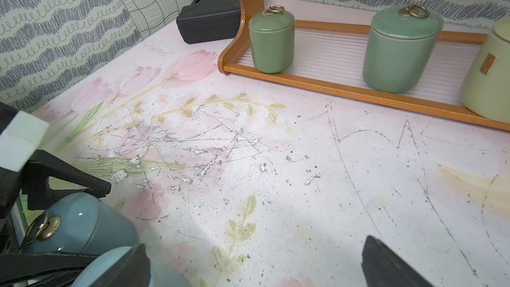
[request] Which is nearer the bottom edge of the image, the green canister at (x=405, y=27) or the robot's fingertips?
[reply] The robot's fingertips are nearer the bottom of the image than the green canister at (x=405, y=27).
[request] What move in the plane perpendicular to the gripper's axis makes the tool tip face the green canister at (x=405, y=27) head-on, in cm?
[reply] 18.0 centimetres to the right and 6.7 centimetres up, roughly.
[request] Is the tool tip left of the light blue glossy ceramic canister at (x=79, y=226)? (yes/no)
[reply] No.
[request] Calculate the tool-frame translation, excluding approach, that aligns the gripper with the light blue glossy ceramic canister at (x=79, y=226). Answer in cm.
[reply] The sideways and vertical offset from the gripper's axis to the light blue glossy ceramic canister at (x=79, y=226) is 16.8 centimetres to the left and 8.6 centimetres down.
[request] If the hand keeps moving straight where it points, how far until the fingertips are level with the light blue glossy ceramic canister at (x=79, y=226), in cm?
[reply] About 8.7 centimetres.
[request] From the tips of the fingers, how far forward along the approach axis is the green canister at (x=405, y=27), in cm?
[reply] It's 23.1 centimetres.
